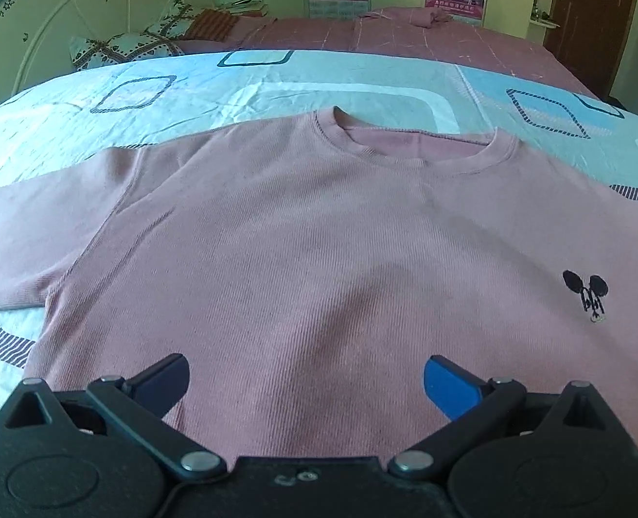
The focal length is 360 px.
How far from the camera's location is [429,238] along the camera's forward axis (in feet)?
0.790

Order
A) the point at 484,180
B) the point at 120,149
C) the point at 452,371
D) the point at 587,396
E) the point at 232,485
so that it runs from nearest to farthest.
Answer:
the point at 232,485 < the point at 587,396 < the point at 452,371 < the point at 484,180 < the point at 120,149

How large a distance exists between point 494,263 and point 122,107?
46.6cm

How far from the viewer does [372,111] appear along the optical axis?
364mm

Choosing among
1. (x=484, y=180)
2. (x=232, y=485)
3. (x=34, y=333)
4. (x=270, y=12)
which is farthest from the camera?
(x=270, y=12)

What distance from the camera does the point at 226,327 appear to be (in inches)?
7.89

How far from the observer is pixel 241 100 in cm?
38.7

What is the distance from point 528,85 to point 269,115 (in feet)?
1.330

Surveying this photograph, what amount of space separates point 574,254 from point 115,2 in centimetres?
163.5

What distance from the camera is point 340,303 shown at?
209 millimetres

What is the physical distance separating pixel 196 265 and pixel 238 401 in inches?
3.83

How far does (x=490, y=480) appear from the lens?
1.95 inches

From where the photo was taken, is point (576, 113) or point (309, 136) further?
point (576, 113)

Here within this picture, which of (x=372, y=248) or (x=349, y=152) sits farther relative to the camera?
(x=349, y=152)

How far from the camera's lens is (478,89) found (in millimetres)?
411

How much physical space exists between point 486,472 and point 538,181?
12.20 inches

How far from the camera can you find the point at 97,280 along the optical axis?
0.218 m

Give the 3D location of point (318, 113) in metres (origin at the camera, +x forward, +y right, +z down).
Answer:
(0.336, 0.000, -0.143)

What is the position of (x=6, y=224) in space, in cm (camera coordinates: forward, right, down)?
(26.6, -31.9, -4.0)

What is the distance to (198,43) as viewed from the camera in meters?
1.278

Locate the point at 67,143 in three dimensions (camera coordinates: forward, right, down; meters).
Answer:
(0.357, -0.313, -0.148)

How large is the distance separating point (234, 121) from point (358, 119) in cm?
12.8
